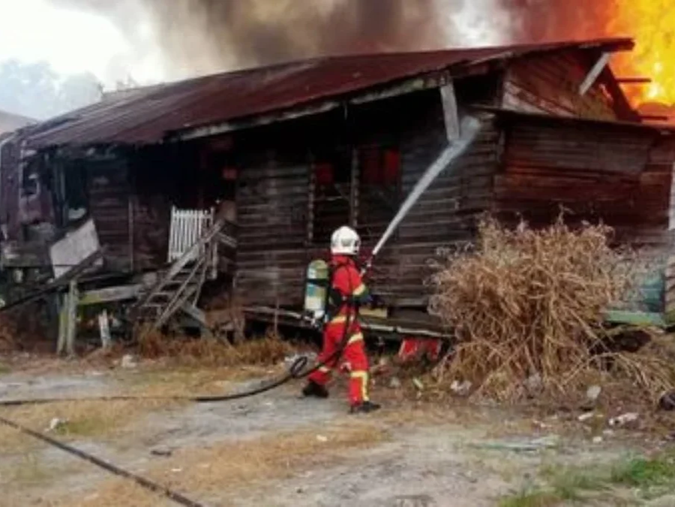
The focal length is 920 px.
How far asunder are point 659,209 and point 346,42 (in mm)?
15611

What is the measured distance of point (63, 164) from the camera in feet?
53.2

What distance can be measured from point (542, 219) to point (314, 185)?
130 inches

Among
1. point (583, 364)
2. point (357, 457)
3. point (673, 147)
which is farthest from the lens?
point (673, 147)

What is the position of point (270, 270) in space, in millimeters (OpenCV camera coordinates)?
(-962, 248, 13283)

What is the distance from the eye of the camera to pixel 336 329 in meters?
9.04

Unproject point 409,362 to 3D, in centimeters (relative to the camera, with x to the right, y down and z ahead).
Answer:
(84, 126, 1068)

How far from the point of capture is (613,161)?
1132cm

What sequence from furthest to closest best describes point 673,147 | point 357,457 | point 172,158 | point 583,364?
point 172,158 > point 673,147 > point 583,364 > point 357,457

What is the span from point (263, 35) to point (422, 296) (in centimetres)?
1643

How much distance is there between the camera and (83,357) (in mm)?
13179

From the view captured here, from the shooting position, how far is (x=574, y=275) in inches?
350

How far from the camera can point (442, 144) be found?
1140cm

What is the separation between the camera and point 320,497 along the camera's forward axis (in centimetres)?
586

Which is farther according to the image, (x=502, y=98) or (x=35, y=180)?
(x=35, y=180)

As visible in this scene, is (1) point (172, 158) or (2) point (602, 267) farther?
(1) point (172, 158)

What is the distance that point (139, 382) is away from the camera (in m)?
10.9

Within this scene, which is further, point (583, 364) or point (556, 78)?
point (556, 78)

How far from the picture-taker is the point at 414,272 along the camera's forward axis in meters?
11.7

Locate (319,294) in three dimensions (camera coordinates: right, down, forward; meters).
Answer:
(-0.19, 0.41, 9.44)

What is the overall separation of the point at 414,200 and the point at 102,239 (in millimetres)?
6357

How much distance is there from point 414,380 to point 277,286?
384cm

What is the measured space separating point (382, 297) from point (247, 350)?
6.28 feet
